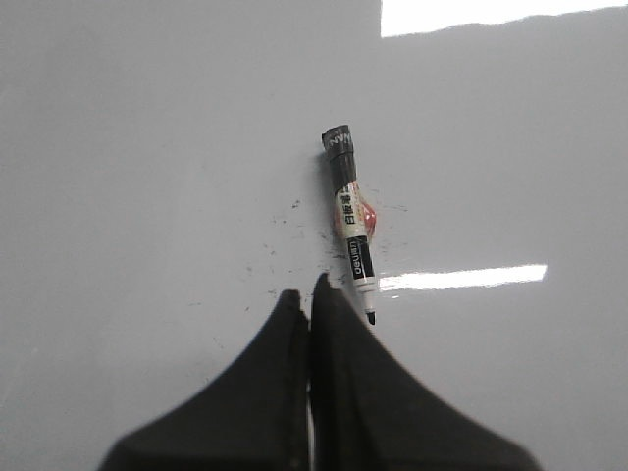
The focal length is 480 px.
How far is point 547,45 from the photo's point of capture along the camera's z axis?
1.214ft

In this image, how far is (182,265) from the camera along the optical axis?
352 mm

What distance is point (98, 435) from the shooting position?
0.334 metres

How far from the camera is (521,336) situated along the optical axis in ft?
1.075

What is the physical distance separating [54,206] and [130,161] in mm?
65

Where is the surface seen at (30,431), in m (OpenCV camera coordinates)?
(-0.198, 0.151, 0.337)

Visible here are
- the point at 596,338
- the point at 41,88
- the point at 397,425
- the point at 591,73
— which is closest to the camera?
the point at 397,425

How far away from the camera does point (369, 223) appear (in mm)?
336

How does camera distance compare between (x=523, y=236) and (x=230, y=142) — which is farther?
(x=230, y=142)

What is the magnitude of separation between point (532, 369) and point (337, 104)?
0.232m

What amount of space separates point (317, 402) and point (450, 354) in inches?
9.78

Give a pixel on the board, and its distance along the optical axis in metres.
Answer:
(148, 147), 0.372 metres

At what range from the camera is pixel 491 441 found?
0.202 ft

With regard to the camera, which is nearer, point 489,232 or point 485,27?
point 489,232

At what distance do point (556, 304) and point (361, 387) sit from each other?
301 millimetres

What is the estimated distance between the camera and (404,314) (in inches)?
13.20

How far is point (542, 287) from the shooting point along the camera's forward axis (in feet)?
1.094

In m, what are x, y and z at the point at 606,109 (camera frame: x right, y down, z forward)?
(0.215, -0.077, 0.357)
